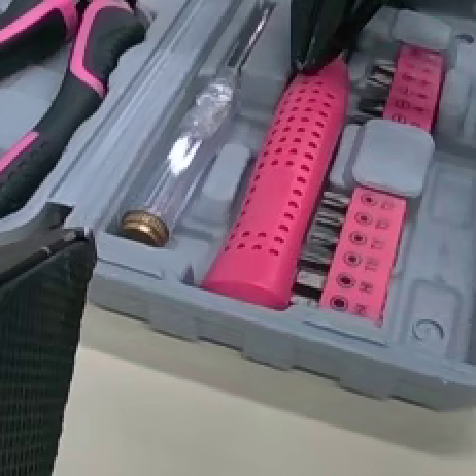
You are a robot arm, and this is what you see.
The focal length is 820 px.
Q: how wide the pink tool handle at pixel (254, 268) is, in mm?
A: Roughly 21 mm.
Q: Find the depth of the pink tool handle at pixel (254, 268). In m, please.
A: Roughly 0.210 m.
